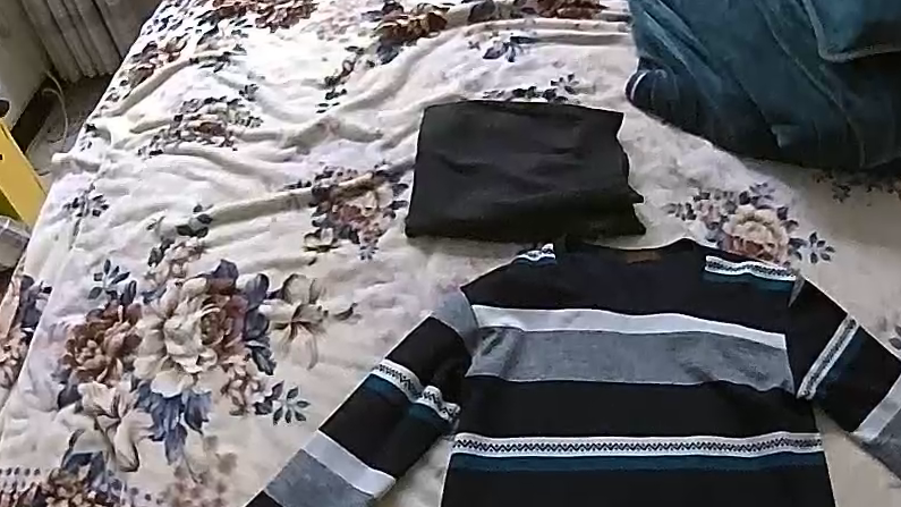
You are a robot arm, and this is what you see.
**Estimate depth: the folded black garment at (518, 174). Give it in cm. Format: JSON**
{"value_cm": 111.7}

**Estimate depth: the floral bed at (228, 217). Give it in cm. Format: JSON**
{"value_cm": 111.3}

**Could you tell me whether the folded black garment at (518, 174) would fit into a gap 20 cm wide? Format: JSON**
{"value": false}

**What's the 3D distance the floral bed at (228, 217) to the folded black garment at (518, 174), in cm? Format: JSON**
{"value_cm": 50.2}

